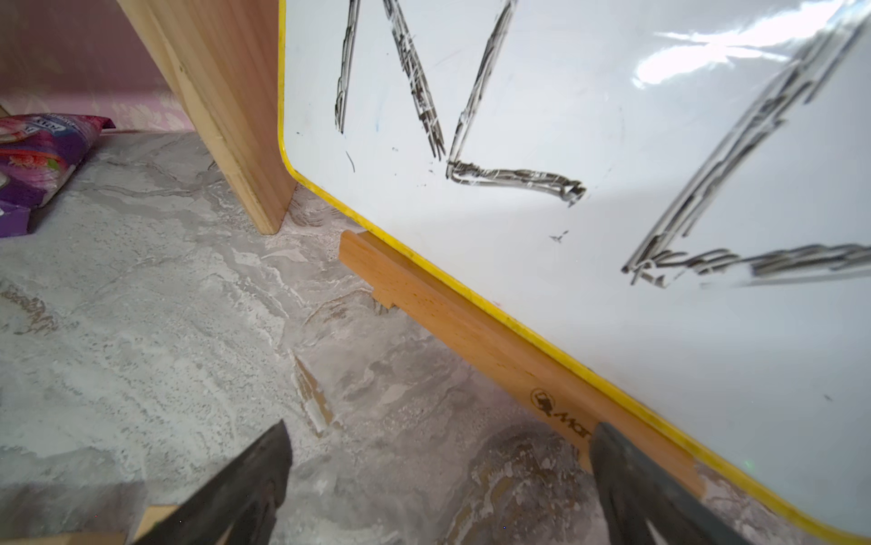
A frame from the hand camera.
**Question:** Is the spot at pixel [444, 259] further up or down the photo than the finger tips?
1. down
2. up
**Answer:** 2

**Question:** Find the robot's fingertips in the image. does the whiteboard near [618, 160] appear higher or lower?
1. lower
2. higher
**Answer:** 2

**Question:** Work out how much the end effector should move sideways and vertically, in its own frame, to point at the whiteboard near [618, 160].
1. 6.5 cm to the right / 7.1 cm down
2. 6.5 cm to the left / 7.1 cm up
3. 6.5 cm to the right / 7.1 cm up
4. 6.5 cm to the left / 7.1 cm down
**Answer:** 3

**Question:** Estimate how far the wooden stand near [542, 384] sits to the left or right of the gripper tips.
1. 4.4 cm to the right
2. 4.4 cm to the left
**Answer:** 1

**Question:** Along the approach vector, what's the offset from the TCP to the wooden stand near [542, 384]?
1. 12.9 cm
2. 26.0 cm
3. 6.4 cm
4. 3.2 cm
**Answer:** 4

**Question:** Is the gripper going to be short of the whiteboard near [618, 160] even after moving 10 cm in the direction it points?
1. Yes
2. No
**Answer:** 2

